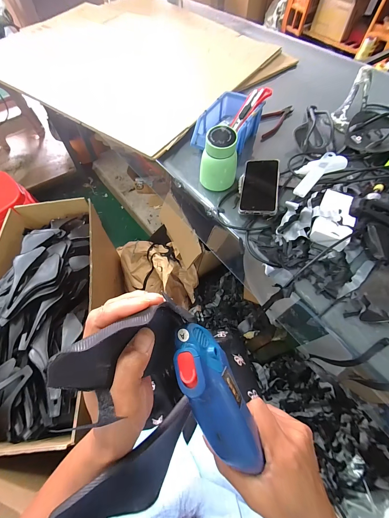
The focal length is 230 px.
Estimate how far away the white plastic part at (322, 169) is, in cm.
52.6
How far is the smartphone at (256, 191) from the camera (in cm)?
52.8
